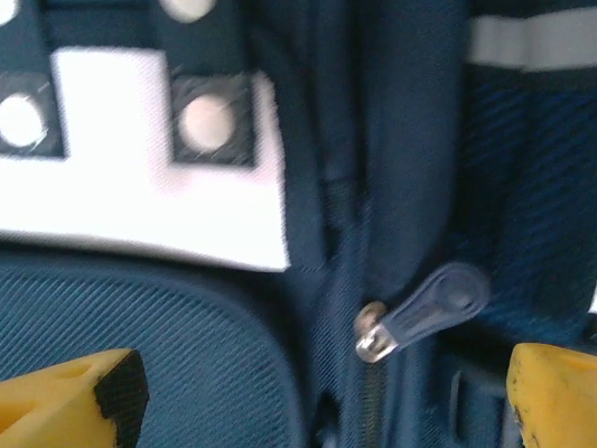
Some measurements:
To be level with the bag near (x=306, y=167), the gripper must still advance 34 mm.
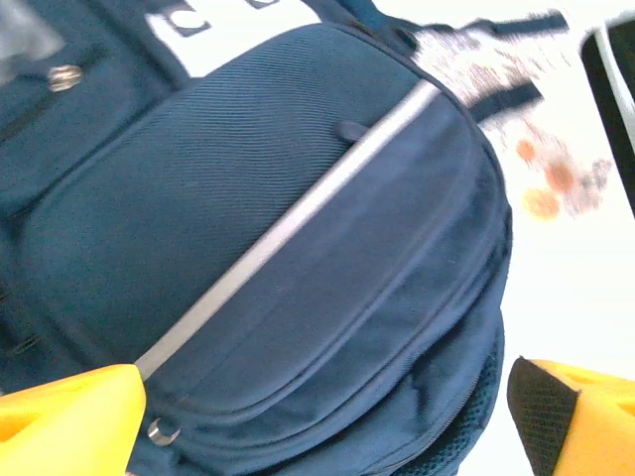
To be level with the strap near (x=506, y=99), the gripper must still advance 320 mm.
